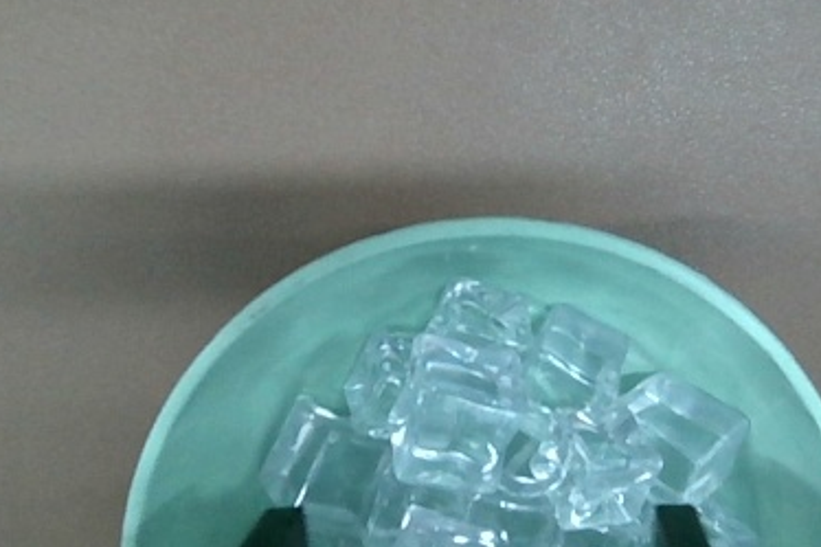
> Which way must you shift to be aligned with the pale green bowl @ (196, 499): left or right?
left
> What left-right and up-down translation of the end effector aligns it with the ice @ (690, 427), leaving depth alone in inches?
right by 1.7 in; up by 0.7 in
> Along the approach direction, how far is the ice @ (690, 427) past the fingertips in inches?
0.6 in
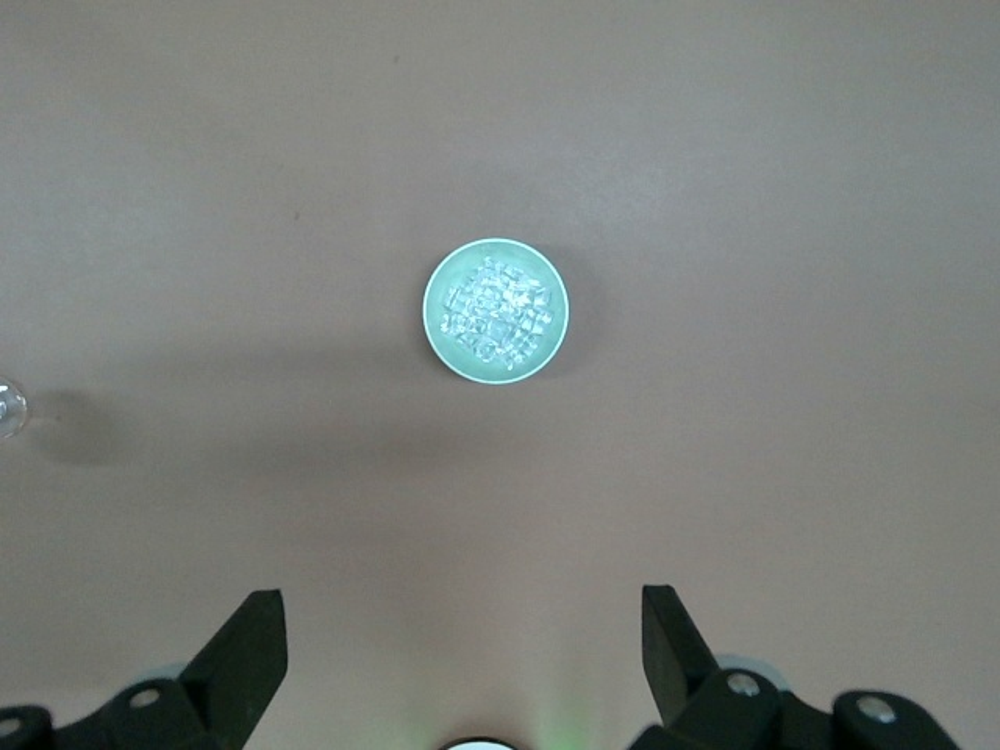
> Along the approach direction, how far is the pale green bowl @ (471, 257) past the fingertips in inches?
16.7 in
